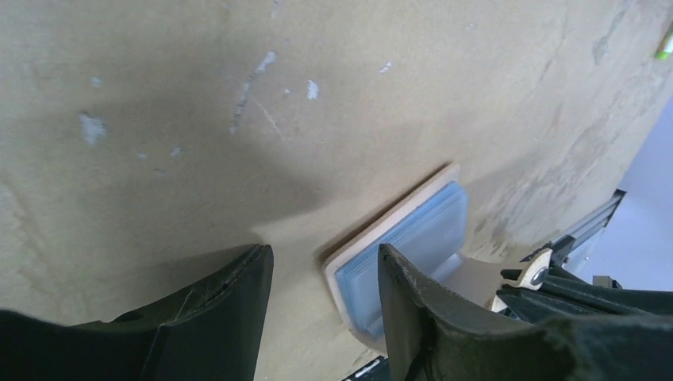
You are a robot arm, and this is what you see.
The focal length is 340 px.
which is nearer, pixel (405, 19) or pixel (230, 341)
pixel (230, 341)
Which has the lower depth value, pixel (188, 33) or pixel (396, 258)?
pixel (188, 33)
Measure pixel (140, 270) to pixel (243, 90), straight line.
~2.9 inches
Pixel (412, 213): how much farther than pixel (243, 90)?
~3.5 inches
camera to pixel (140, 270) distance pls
~4.8 inches
